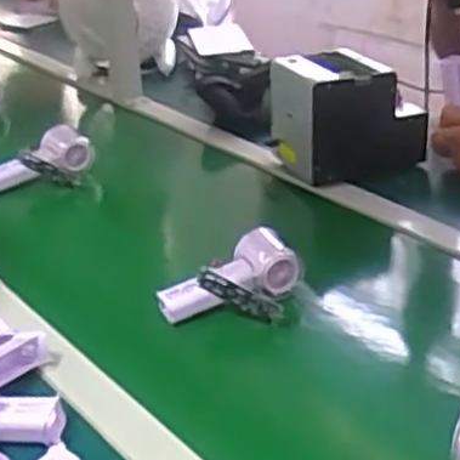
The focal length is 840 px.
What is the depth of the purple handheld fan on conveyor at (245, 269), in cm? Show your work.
Edge pixels: (171, 324), (288, 246)
True span ≈ 14.3 cm
Span in pixels = √((288 − 171)² + (324 − 246)²) = 141 px
Depth = focal length × true span ÷ span in pixels = 840 × 14.3 ÷ 141 = 85.2 cm
